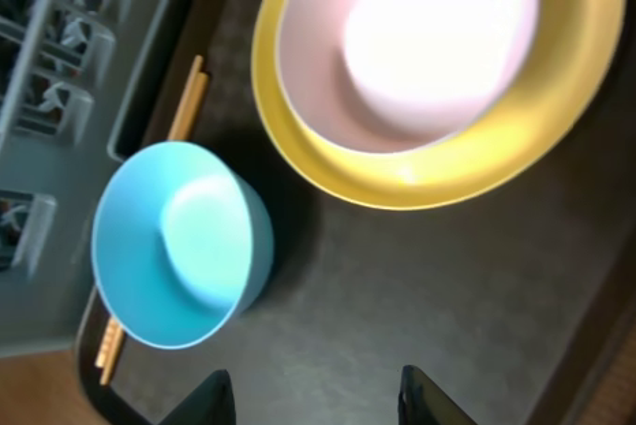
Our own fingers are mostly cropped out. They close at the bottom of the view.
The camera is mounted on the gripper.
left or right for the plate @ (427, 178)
Right
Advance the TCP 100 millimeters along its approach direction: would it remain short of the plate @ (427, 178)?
Yes
